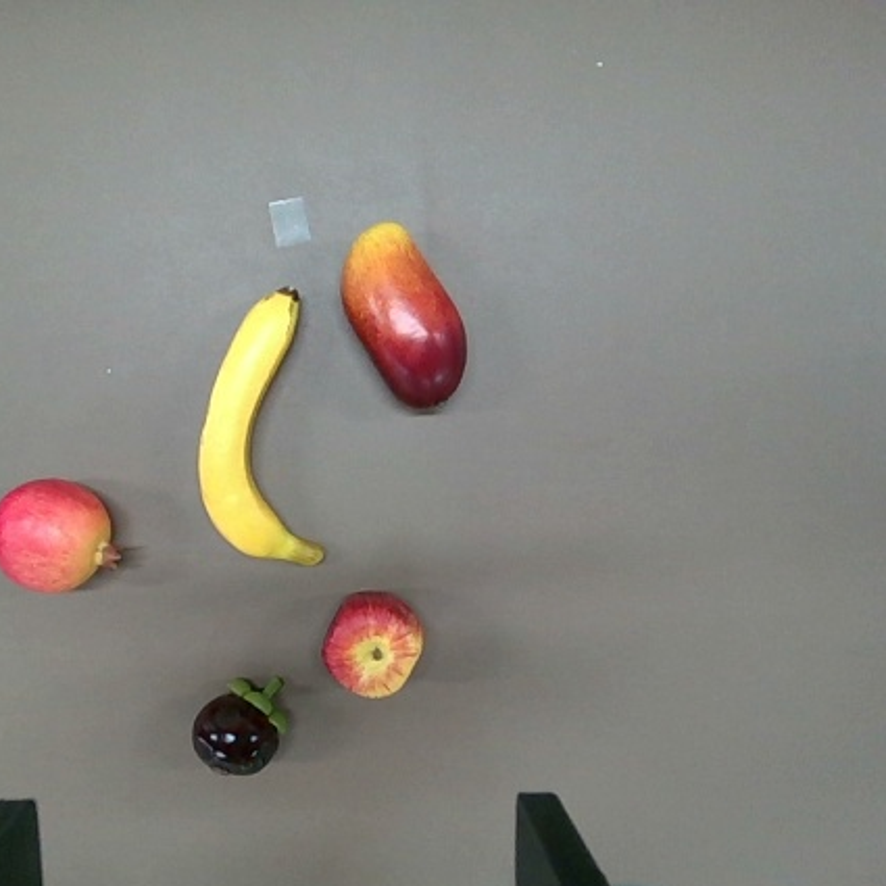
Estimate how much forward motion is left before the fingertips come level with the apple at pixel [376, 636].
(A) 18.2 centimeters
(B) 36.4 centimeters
B
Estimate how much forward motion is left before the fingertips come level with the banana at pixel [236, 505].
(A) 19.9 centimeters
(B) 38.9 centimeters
B
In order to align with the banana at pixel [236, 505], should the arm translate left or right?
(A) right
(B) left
B
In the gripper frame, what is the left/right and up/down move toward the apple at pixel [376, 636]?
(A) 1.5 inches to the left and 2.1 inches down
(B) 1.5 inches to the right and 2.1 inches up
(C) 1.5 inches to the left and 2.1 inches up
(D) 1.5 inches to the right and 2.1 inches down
D
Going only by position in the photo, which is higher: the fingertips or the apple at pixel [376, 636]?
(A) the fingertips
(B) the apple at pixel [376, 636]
B
